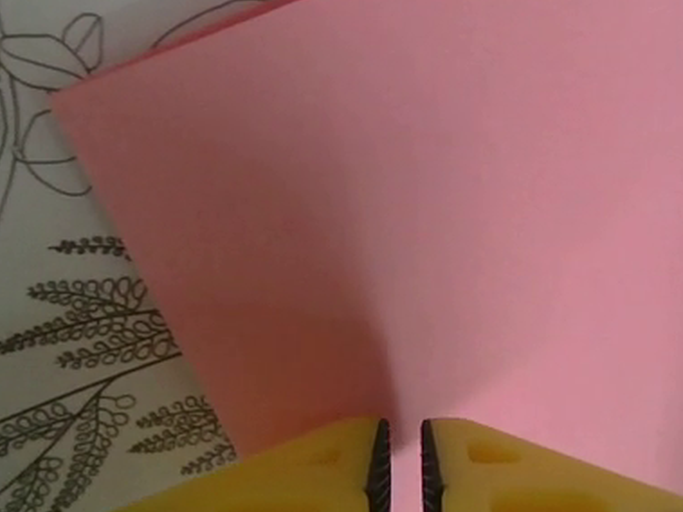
> Check the wrist cam and decide if the hand goes up or down to aim at the sheet at pixel (424,172).
Up
> What's the approach-axis offset to the sheet at pixel (424,172) from the fingertips?
2.0 centimetres
